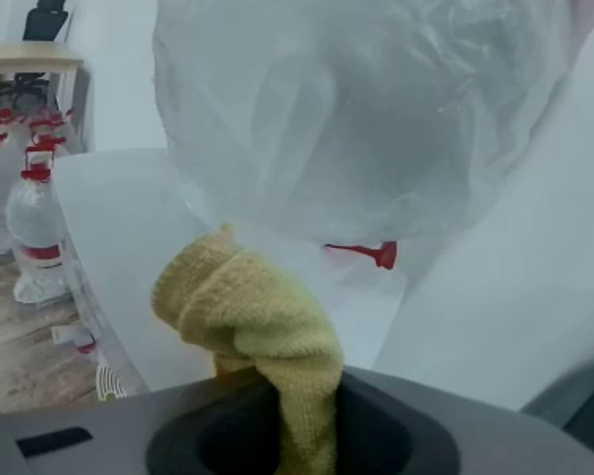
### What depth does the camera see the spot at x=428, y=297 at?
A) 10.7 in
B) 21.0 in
A

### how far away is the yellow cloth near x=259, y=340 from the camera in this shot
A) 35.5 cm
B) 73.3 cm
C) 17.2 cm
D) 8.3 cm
D

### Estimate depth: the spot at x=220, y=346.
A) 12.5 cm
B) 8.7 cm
B

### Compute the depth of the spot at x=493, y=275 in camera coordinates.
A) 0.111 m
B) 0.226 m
B

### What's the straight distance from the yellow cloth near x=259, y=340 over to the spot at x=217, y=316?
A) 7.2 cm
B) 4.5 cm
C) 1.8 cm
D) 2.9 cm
C

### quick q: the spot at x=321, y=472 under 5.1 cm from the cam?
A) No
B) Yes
A

